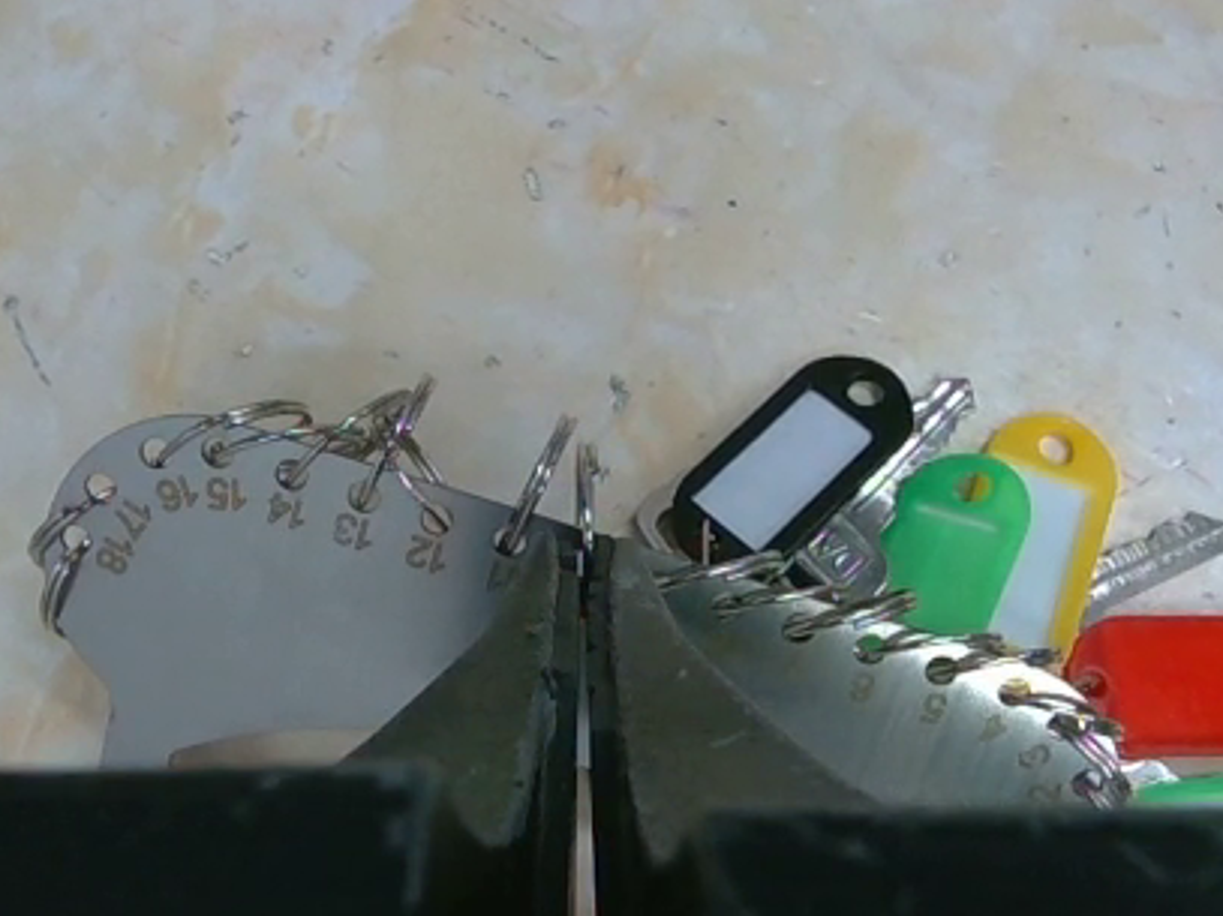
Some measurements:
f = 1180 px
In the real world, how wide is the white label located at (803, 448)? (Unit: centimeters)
1.4 centimeters.
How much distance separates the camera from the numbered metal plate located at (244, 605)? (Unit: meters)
0.157 meters.
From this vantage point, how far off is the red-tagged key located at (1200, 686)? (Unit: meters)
0.184 meters.
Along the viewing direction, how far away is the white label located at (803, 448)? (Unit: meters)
0.198 meters.
